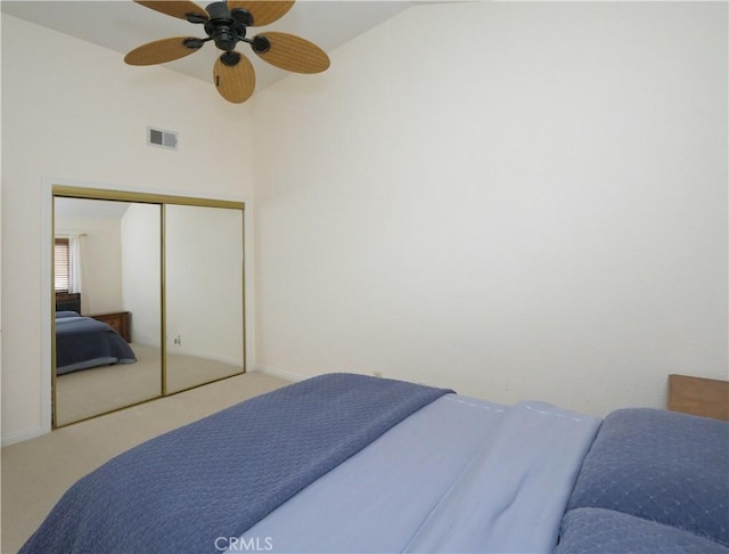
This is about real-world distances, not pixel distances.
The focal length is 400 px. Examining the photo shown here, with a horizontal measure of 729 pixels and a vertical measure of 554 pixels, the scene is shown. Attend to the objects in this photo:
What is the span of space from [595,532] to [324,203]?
3.18 metres

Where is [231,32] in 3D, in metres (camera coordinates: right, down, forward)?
(-0.63, -1.17, 1.91)

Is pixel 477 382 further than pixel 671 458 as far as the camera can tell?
Yes

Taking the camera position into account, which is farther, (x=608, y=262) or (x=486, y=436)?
(x=608, y=262)

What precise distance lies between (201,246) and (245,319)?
0.90 m

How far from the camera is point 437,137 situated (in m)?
2.92

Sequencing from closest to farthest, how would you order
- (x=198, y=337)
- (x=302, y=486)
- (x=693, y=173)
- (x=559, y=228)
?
(x=302, y=486)
(x=693, y=173)
(x=559, y=228)
(x=198, y=337)

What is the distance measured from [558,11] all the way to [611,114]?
28.9 inches

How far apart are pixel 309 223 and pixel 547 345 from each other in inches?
89.4

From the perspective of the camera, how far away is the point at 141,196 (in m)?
3.39

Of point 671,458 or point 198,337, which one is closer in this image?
point 671,458

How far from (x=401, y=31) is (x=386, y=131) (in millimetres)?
756

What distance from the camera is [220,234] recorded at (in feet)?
13.2

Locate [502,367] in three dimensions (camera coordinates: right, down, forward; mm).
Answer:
(925, 605, 2672)

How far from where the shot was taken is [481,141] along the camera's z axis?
8.95 ft

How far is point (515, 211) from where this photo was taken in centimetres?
260

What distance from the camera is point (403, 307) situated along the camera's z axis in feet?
10.3

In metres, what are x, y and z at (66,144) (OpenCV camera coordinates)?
(-2.20, -0.98, 2.95)

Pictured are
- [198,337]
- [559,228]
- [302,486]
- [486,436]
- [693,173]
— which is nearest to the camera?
[302,486]

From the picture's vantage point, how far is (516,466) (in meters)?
1.16

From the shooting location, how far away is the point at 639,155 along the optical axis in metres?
2.19

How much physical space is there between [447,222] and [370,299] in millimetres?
903

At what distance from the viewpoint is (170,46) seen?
205 cm
